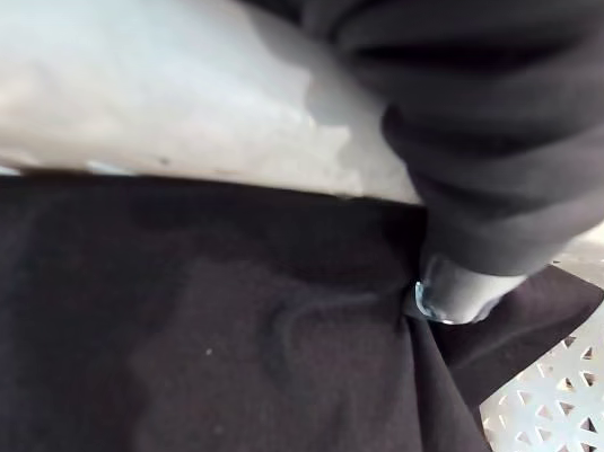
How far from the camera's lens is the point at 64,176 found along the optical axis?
0.277 ft

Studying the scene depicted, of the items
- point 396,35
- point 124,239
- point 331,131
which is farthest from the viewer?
point 124,239

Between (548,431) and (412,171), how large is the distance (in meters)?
0.16

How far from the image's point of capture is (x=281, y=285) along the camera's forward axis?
95 millimetres

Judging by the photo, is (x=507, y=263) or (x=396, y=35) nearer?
(x=396, y=35)

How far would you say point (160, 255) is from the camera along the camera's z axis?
0.09 metres

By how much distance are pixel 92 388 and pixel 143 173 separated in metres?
0.05

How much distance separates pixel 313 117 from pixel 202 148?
0.95 inches

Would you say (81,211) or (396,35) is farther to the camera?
(81,211)

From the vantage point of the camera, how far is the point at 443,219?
7.4 centimetres

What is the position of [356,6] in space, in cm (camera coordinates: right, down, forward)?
(0.7, -2.9, 4.8)

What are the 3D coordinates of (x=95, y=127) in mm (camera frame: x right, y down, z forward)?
(-40, -19, 70)

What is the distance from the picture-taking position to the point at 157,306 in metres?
0.09

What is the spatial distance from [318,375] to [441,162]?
6.9 cm

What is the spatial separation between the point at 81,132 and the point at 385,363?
0.10 meters

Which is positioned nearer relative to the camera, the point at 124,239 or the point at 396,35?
the point at 396,35

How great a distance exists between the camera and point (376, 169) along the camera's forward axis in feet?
0.24

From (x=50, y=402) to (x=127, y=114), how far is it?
0.217ft

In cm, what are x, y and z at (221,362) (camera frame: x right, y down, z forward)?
(-2.2, 3.7, 9.1)

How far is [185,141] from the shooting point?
7.2 centimetres

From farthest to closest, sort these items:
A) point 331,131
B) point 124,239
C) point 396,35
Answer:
point 124,239, point 331,131, point 396,35

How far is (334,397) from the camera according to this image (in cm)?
9.7

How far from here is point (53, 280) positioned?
82 mm
